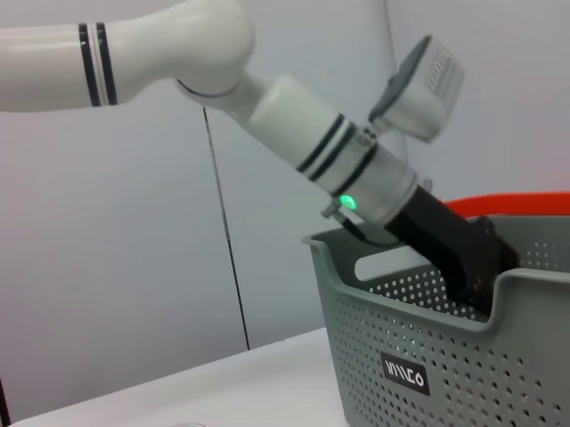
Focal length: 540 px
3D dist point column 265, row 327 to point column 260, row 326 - 10mm.
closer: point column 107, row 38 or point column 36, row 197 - Point column 107, row 38.
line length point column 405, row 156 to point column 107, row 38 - 622mm.
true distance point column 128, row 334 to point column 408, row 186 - 592mm.
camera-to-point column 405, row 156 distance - 929mm.
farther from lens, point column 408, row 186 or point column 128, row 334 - Point column 128, row 334.
